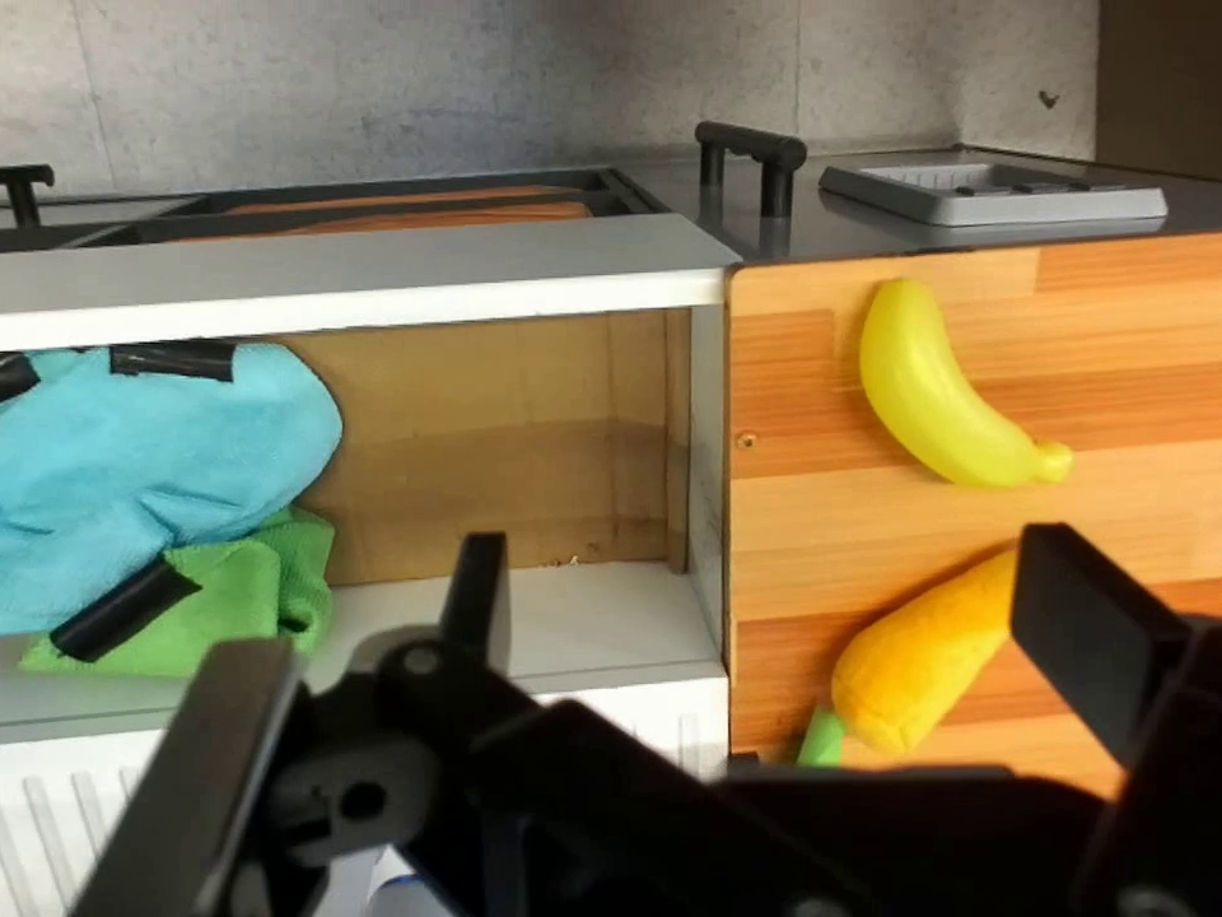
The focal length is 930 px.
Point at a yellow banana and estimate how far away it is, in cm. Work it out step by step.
Position in the image: (960, 437)
Endpoints: (868, 314), (1018, 485)
Size in the image = √((1018 − 868)² + (485 − 314)²) = 227 px
Physical size ≈ 8.2 cm
Distance from the camera = focal length × physical size ÷ size in the image = 930 × 8.2 ÷ 227 = 33.6 cm
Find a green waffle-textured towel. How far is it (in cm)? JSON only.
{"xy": [259, 575], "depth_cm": 35.8}
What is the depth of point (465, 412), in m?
0.413
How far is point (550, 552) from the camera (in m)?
0.446
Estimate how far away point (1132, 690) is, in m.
0.122
